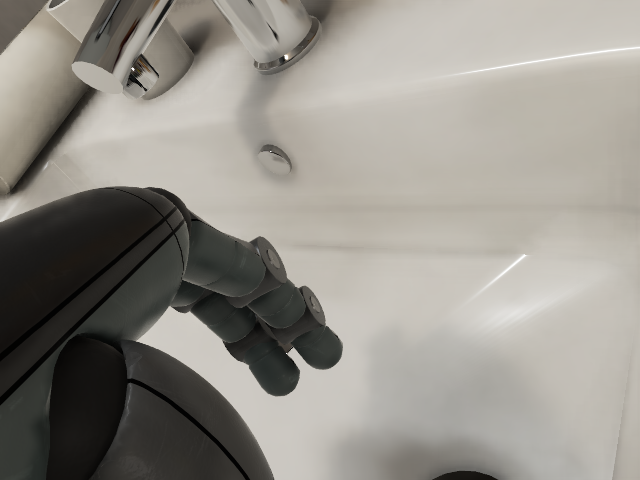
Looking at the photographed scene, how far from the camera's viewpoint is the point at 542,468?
0.235 metres

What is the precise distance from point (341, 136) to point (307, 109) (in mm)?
25

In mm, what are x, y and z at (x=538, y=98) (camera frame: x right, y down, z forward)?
(96, -62, 250)

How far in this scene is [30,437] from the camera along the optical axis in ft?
0.232

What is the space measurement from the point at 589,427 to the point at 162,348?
0.287m

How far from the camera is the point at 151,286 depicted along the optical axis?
0.366ft

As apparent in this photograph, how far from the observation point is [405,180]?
1.065 feet

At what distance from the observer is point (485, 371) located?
0.898 ft

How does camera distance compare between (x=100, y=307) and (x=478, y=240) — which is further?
(x=478, y=240)

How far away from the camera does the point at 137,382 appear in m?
0.085

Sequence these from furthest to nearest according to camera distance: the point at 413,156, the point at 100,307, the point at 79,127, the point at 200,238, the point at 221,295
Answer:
the point at 79,127
the point at 413,156
the point at 221,295
the point at 200,238
the point at 100,307

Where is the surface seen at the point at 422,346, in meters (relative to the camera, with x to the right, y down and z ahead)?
(0.054, 0.056, 0.300)

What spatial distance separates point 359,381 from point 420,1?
216mm

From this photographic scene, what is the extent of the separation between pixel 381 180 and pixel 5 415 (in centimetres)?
28.2

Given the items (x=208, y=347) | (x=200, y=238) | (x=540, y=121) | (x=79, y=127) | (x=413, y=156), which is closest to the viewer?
(x=200, y=238)

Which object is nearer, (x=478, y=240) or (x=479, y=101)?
(x=479, y=101)

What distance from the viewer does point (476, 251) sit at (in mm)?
315

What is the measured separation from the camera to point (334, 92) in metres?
0.312

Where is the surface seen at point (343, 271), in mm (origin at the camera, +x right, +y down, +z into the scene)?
(15, 20, 360)

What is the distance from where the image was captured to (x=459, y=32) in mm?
284

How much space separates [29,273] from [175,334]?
0.340 meters

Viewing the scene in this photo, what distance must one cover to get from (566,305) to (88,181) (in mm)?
409

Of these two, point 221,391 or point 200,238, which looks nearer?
point 200,238
